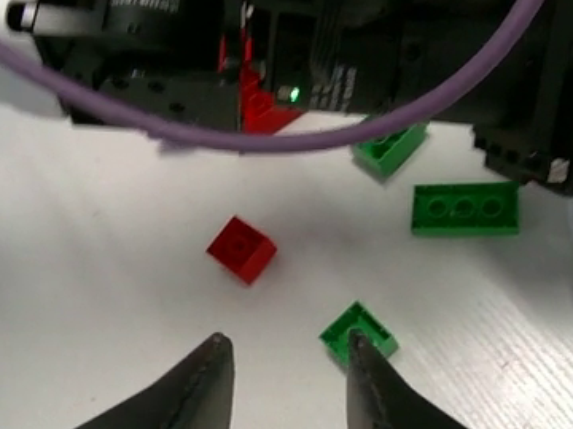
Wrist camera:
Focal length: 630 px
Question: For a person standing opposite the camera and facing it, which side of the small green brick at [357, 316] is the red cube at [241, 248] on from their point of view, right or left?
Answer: right

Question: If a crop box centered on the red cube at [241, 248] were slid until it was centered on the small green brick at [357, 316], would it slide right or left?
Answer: right

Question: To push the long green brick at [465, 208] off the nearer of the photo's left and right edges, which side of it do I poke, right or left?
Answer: left

